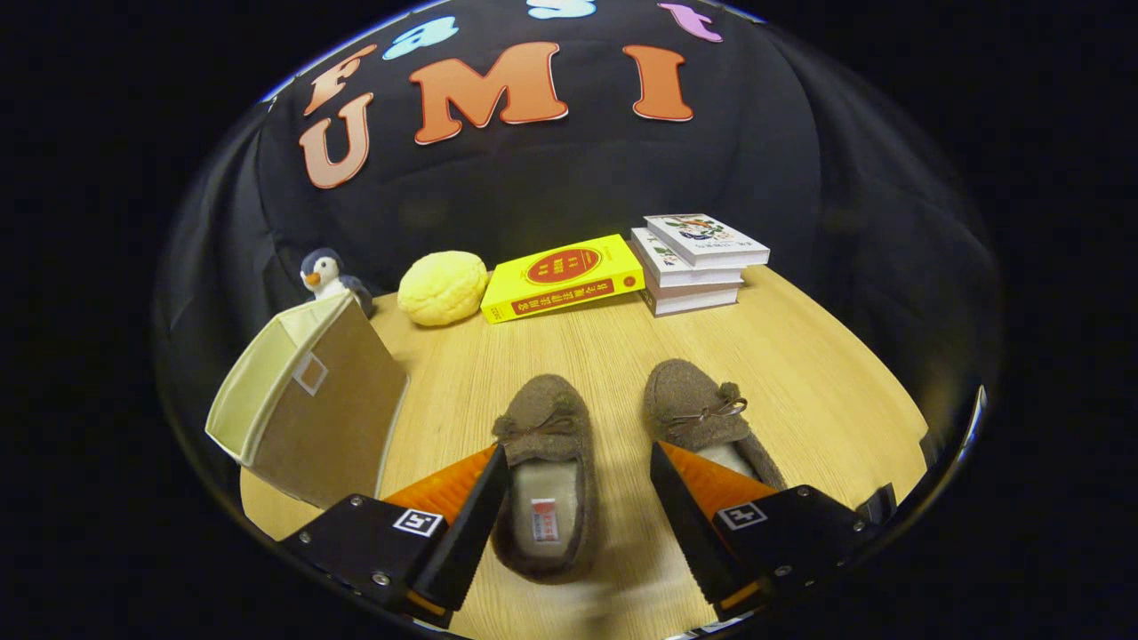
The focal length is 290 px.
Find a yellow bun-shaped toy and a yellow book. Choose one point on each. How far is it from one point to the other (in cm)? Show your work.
Yellow bun-shaped toy: pixel (444, 281), depth ≈ 42.2 cm
Yellow book: pixel (582, 272), depth ≈ 45.2 cm
Offset in the image plane ≈ 21.8 cm
Depth offset = 45.2 - 42.2 = 3.0 cm
Distance = √(offset in the image plane² + depth offset²) = √(21.8² + 3.0²) = 22.0 cm
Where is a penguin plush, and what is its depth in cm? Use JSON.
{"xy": [330, 285], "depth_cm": 43.5}
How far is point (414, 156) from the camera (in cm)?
49.6
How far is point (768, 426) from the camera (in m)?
0.246
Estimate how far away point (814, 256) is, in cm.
67.9
